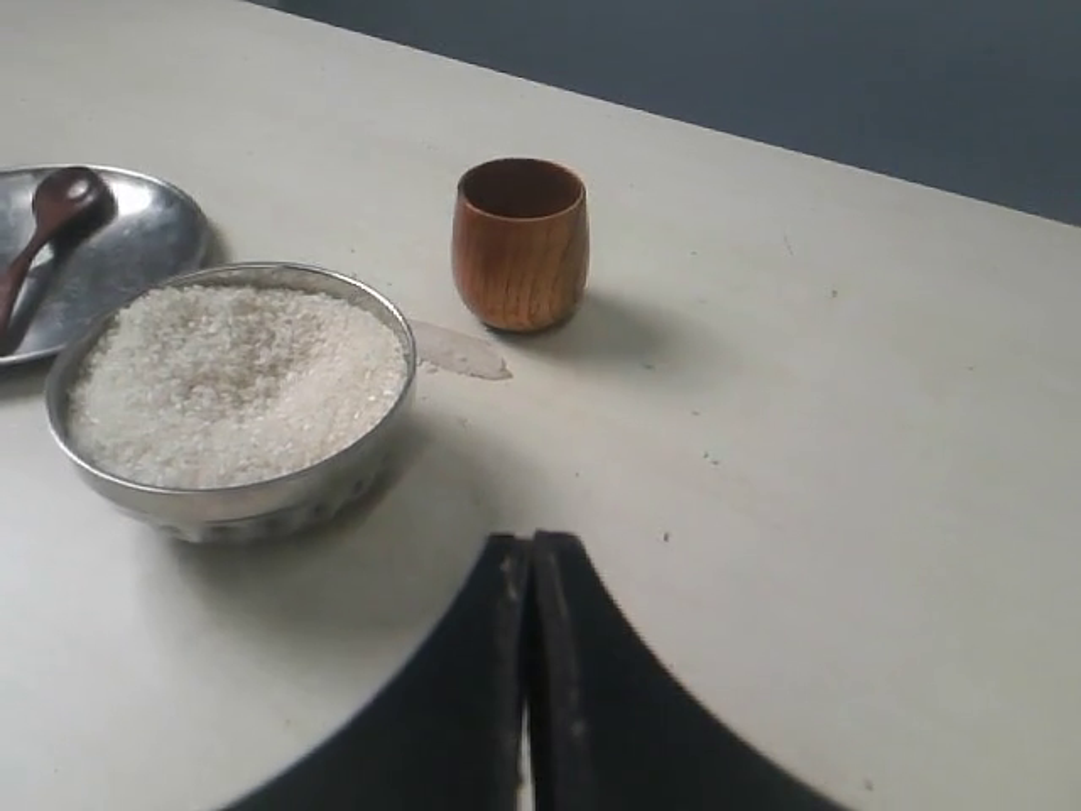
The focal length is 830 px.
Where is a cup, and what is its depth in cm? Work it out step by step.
Position in the image: (519, 262)
Endpoints: (521, 159), (521, 332)
Apparent span = 332 − 159 = 173 px
Physical span ≈ 9.4 cm
Distance = focal length × physical span ÷ apparent span = 830 × 9.4 ÷ 173 = 45.1 cm
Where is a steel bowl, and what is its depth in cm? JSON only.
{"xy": [282, 506], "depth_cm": 30.2}
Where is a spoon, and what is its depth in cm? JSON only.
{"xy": [70, 193], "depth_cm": 51.9}
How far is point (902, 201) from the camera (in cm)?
60.1
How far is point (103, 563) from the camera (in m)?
0.338
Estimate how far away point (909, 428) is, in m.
0.425
